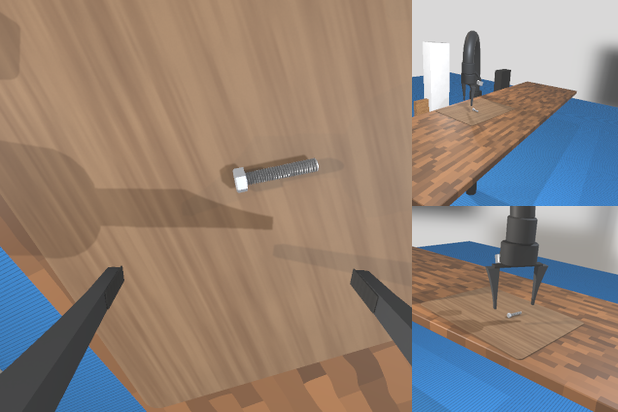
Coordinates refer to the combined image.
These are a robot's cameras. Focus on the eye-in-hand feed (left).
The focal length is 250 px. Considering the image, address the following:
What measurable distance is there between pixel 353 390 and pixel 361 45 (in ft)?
0.820

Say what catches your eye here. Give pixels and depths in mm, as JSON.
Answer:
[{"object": "bolt", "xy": [272, 173], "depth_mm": 134}]

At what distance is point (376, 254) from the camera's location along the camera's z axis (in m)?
0.159

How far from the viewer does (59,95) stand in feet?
0.434

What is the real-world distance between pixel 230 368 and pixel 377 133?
0.193 meters

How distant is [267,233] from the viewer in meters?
0.157

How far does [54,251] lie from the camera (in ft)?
0.545

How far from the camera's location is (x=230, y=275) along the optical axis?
0.168 metres

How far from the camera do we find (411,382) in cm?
20.1

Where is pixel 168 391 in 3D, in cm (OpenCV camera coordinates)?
(-2.9, 14.8, 20.8)

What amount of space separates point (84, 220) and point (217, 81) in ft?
0.377

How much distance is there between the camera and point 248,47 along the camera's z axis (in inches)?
4.75

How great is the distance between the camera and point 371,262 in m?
0.162

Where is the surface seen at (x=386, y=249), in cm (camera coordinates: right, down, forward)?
(11.7, 2.7, 15.8)
